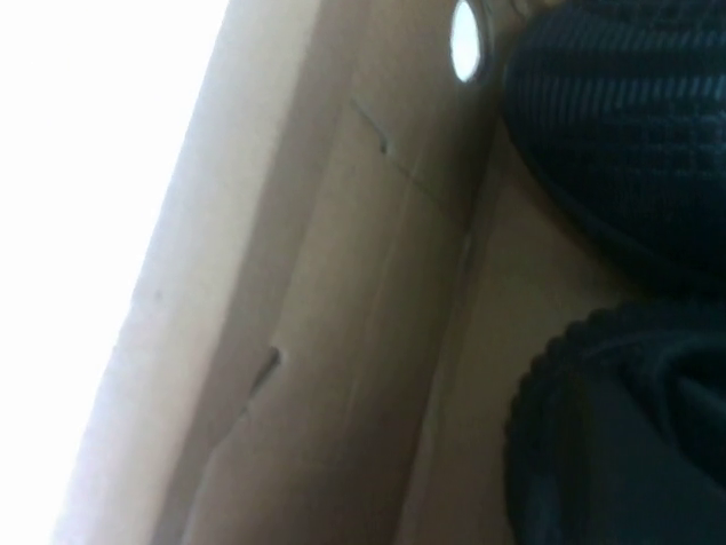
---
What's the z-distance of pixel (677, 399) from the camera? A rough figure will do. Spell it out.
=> Ten centimetres
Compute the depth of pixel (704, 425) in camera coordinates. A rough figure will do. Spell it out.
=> Nine centimetres
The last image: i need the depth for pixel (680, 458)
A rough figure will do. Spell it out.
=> Eight centimetres
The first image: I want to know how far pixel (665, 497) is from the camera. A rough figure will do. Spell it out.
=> Seven centimetres
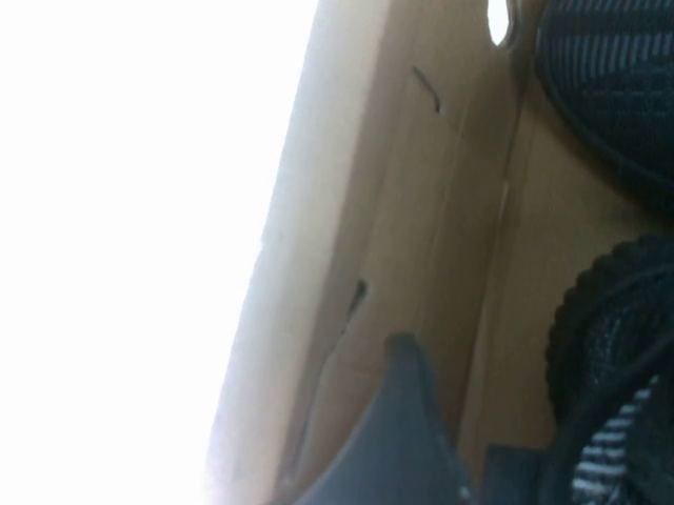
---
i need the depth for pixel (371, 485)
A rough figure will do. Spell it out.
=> Six centimetres
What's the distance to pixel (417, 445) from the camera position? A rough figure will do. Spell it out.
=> Seven centimetres
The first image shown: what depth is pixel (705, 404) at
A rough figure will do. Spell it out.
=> Ten centimetres
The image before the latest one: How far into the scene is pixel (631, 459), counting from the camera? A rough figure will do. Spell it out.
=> Eight centimetres
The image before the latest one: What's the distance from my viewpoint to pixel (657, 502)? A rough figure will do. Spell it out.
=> Seven centimetres
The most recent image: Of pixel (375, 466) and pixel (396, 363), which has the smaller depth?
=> Pixel (375, 466)
